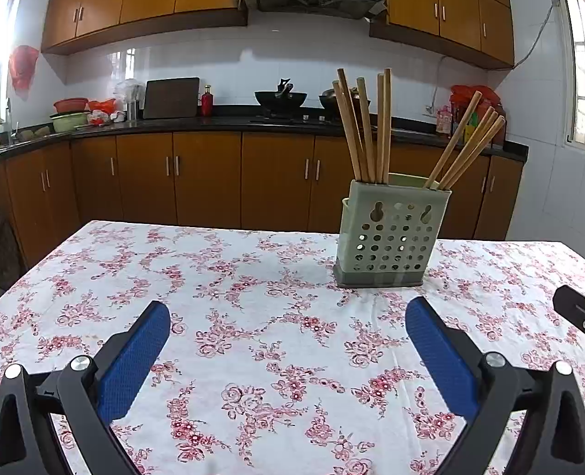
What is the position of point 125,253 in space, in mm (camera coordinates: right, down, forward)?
(-262, 29, 392)

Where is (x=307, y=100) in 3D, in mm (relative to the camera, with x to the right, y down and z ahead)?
(110, -962, 1825)

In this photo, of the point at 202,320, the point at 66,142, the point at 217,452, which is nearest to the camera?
the point at 217,452

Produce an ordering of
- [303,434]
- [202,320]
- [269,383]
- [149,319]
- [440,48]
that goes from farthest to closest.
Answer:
[440,48], [202,320], [269,383], [303,434], [149,319]

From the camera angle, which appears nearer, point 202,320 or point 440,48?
point 202,320

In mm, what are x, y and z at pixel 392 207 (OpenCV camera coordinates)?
(119, -34, 321)

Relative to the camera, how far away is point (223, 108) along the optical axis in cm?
182.0

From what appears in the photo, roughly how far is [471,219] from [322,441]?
1.910 metres

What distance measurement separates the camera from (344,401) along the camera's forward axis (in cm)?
21.0

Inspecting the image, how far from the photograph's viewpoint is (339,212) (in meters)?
1.593

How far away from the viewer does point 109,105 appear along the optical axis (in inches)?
64.86

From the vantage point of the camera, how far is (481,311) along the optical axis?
321 mm

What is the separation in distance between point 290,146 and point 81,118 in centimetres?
161.0

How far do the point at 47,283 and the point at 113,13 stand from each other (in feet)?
6.382

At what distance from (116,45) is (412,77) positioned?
2.353 metres

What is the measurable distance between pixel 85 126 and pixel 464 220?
2741 mm

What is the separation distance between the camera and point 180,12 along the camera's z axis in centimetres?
121.3

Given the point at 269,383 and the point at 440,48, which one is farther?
the point at 440,48

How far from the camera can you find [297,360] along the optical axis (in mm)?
254

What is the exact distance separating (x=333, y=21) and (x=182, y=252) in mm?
2012

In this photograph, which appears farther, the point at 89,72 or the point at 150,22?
the point at 89,72

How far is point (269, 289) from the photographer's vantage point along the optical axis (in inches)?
14.01

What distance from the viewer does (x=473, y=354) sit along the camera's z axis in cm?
7.2
